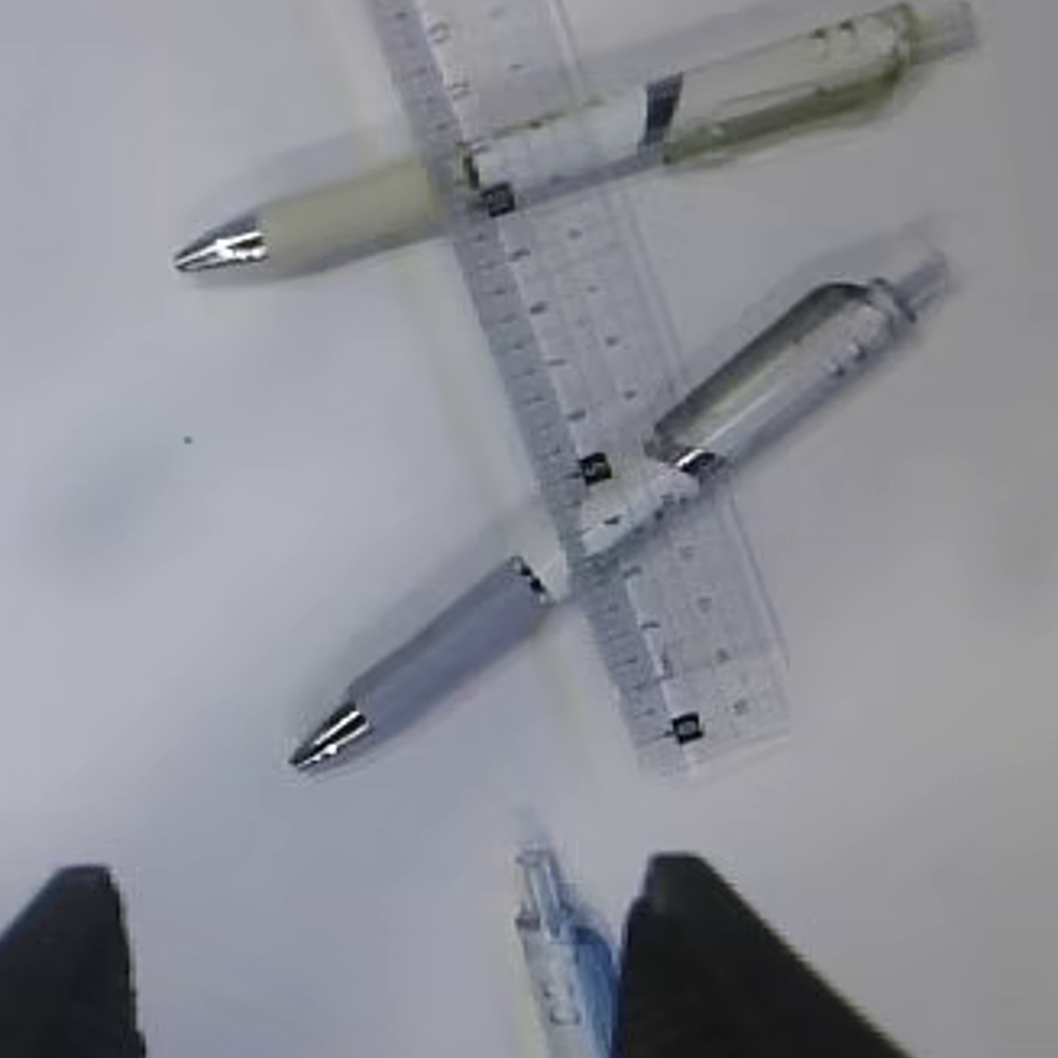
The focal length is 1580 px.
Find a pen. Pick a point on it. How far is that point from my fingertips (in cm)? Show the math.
Where the fingertips would meet: pixel (366, 906), depth ≈ 12.1 cm
Pen: pixel (687, 118), depth ≈ 28.2 cm
Ahead = object depth - fingertip depth = 28.2 - 12.1 = 16.1 cm
Right of the fingertips ≈ 5.5 cm
Down from the fingertips ≈ -10.6 cm
Distance = sqrt(ahead^2 + right^2 + down^2) = sqrt(16.1^2 + 5.5^2 + (-10.6)^2) = 20.0 cm
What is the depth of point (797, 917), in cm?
30.2
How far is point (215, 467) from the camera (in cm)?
29.0
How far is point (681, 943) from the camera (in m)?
0.101
